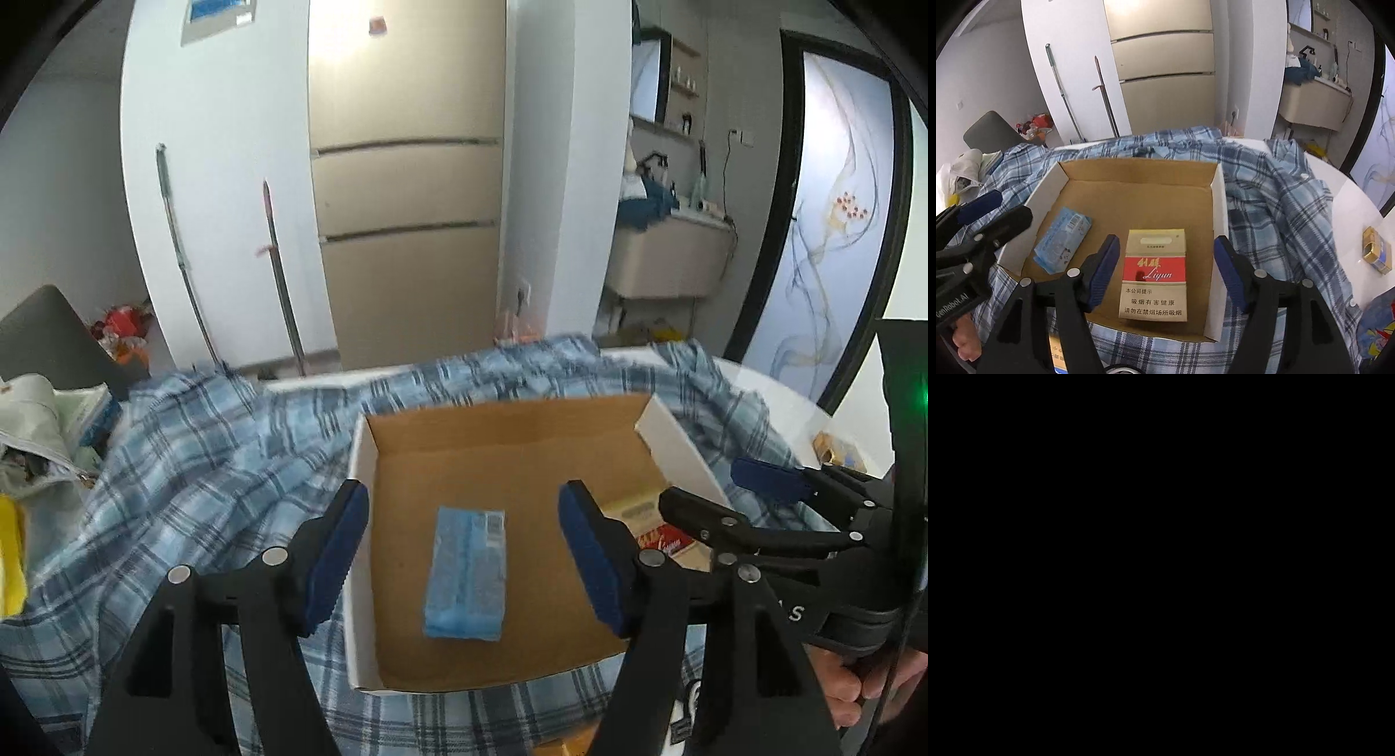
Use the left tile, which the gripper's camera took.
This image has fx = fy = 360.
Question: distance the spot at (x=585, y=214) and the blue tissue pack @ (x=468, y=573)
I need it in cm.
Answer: Somewhere around 123.8 cm.

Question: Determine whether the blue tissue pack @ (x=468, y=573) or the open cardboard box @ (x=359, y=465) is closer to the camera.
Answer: Should be the blue tissue pack.

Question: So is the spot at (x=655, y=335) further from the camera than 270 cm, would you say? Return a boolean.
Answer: false

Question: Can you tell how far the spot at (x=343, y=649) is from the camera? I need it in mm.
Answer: It's about 156 mm away.

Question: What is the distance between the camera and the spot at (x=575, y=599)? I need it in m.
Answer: About 0.183 m from the camera.

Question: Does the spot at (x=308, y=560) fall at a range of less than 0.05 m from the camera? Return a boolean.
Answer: false

